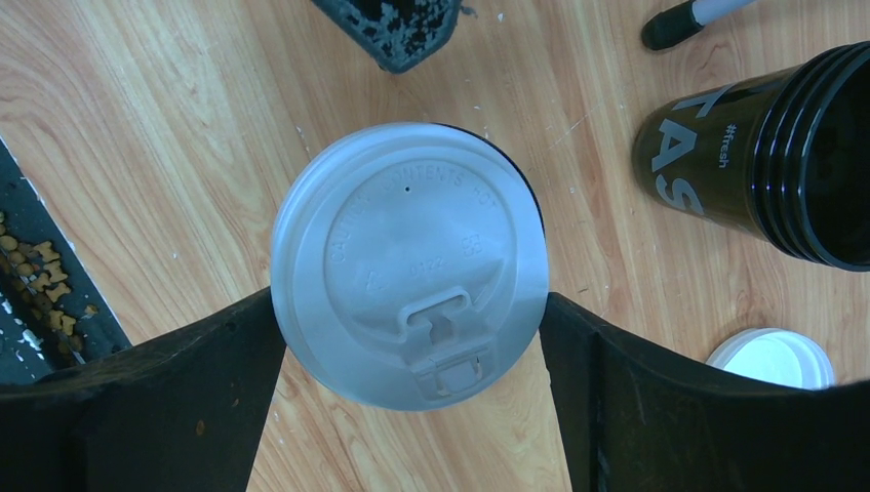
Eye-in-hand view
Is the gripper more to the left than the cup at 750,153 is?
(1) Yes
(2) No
1
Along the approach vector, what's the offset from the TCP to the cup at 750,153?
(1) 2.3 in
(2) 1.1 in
1
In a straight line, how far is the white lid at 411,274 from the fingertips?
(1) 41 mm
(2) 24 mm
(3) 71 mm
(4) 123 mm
2
